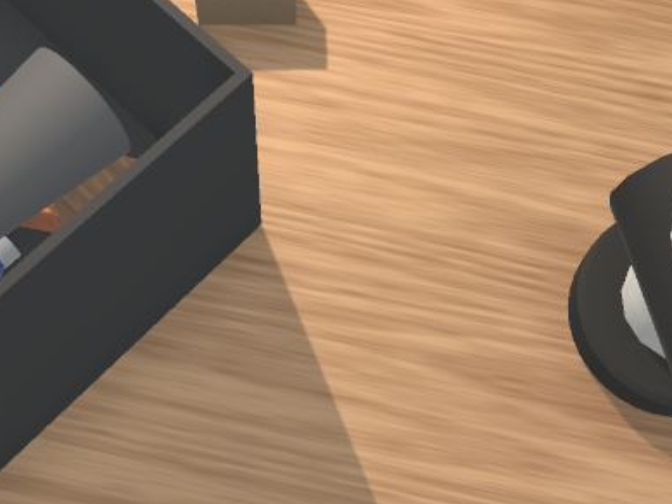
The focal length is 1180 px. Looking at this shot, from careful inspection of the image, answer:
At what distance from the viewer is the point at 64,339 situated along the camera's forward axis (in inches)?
26.87

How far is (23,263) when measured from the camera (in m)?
0.58

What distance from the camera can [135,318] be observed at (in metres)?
0.76

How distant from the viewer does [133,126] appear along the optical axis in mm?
844

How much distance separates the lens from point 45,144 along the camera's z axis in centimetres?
67.0

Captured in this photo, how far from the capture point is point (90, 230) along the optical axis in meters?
0.60

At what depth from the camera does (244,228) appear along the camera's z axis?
0.80 metres

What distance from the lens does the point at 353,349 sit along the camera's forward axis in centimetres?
79.7
